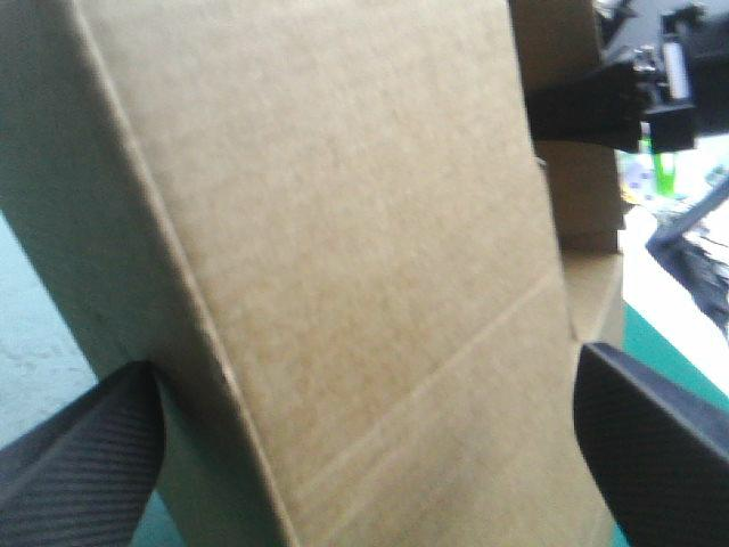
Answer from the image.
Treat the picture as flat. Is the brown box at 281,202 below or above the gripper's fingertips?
above
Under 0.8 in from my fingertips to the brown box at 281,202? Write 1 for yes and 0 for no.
0
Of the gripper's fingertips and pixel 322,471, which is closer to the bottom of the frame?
pixel 322,471
